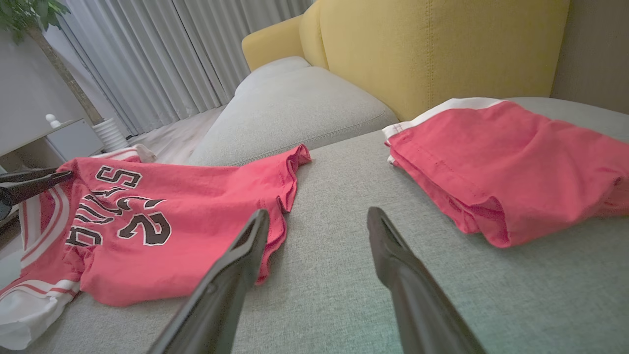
What depth would a depth sensor at the camera report for the yellow backrest at column 432, row 48? (Unit: centimetres)

about 44.3 cm

How far away does the garment at column 171, row 221 sit from the point where this was shot? (Unit: centimetres)

about 24.3 cm

So how far away from us is the point at column 161, row 216 in this picture? (Unit: centimetres)

about 24.8 cm

